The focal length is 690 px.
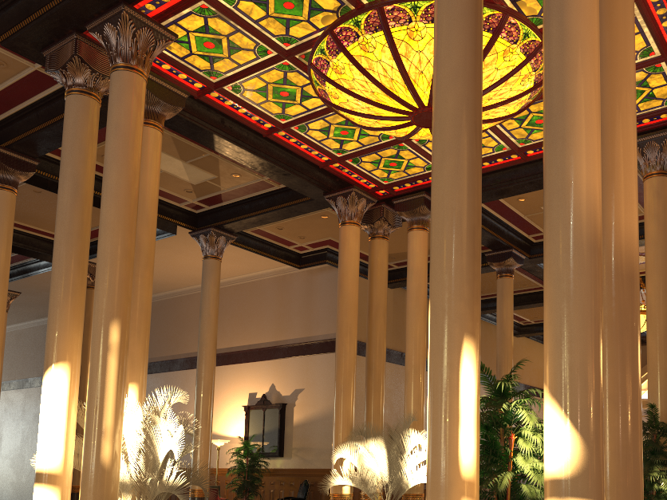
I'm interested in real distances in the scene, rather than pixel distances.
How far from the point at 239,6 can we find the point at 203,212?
6263 mm

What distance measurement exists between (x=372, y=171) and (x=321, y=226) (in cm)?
288

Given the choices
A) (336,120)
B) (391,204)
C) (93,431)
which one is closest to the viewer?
(93,431)

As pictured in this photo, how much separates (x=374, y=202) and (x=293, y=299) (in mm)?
5723

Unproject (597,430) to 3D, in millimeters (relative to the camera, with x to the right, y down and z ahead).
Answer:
(1524, 1011, 3754)

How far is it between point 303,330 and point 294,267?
65.0 inches

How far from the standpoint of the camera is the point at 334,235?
15.0 m

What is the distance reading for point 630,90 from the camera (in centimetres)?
512

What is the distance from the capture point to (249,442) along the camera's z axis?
1586 cm

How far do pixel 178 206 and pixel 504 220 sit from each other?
6232 mm

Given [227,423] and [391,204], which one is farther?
[227,423]

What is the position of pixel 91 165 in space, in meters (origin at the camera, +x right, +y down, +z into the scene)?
(-2.63, -0.87, 8.23)

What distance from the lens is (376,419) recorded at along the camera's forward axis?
11460mm

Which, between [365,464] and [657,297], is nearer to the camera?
[657,297]

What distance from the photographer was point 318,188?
11.9 metres

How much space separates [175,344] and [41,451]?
1267 cm

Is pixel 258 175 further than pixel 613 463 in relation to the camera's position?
Yes

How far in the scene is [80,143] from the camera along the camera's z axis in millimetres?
8201

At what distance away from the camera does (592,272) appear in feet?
13.2

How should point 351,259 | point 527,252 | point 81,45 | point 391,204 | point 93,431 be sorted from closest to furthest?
point 93,431
point 81,45
point 351,259
point 391,204
point 527,252

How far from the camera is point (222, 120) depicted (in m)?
10.4

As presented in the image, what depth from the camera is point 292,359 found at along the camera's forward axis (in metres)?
16.8

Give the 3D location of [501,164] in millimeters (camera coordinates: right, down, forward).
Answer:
(2672, -1352, 11379)
